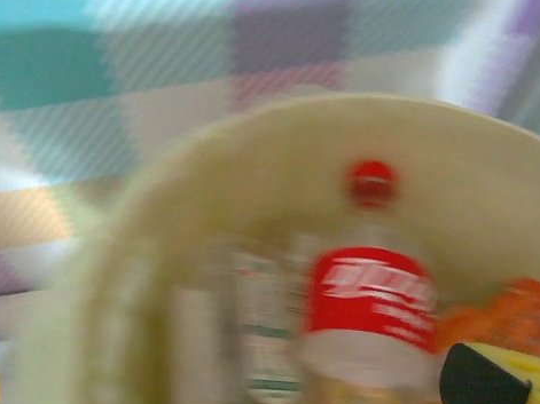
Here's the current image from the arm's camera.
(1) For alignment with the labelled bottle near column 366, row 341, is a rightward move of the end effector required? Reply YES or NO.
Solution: YES
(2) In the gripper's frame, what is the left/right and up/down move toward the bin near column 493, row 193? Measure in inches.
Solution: right 6.2 in, down 1.4 in
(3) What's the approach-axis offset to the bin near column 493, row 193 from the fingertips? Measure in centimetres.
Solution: 16.2 cm
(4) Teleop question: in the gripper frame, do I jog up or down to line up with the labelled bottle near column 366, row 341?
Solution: down
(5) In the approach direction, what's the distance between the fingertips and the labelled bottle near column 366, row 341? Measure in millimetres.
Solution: 81 mm
